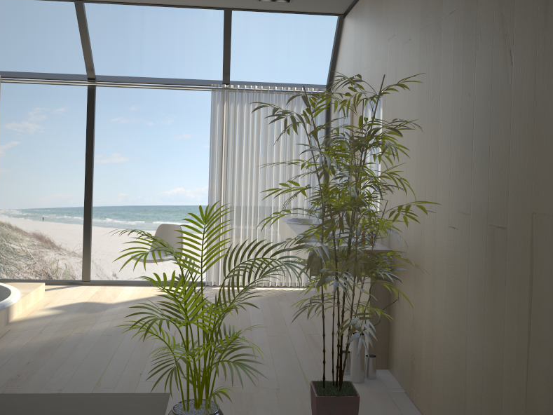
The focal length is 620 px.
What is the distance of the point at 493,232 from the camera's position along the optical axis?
8.21ft

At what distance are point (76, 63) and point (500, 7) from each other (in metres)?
15.0

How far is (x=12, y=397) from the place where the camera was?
3.52 meters

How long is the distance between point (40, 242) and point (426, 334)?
14.2 meters

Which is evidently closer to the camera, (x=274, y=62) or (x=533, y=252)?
(x=533, y=252)

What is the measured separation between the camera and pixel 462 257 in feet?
9.25

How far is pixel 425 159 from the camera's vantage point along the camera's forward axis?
336 cm

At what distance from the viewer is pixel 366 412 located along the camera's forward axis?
11.1ft

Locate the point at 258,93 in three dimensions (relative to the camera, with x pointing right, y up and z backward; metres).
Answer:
(-0.19, 1.18, -6.38)

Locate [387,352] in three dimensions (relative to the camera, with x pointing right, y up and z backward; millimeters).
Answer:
(722, -937, -4078)

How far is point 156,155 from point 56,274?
3.95 m

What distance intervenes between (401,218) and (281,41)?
13.4m

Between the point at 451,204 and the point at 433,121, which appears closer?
the point at 451,204

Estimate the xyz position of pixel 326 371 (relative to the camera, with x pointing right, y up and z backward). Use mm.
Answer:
(322, -1037, -4024)

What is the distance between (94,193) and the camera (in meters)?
16.2

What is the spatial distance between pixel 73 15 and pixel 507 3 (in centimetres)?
1521

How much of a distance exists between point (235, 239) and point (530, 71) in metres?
4.56

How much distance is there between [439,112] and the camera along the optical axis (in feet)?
10.3

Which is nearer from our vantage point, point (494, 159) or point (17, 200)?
point (494, 159)

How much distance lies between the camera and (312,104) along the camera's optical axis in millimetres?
2594

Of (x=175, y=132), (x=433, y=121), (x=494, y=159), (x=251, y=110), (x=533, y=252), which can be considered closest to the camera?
(x=533, y=252)

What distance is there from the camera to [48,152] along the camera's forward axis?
619 inches

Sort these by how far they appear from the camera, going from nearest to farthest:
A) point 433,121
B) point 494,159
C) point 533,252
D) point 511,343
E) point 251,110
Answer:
point 533,252 → point 511,343 → point 494,159 → point 433,121 → point 251,110
